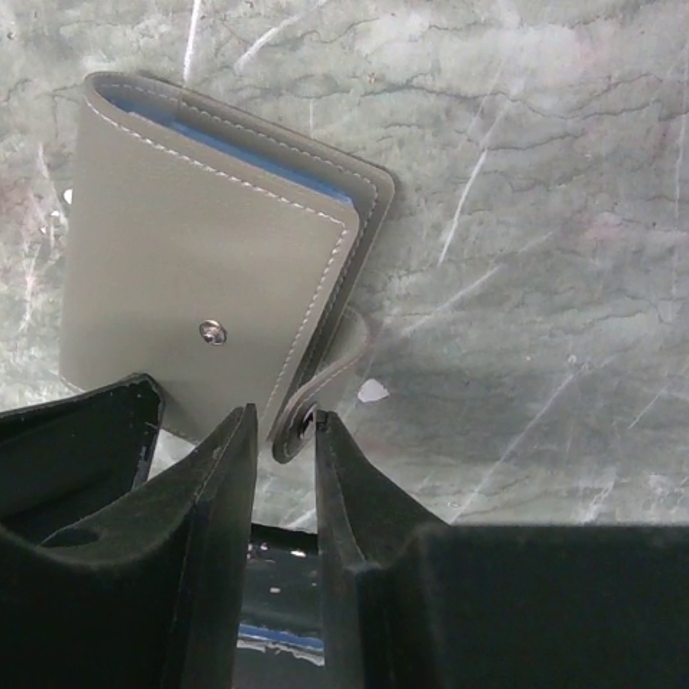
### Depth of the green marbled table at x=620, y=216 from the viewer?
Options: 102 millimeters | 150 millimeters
150 millimeters

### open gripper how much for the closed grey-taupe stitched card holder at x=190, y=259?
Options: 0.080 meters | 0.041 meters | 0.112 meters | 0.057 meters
0.080 meters

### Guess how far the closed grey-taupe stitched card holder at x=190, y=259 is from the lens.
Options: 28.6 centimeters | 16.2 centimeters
16.2 centimeters

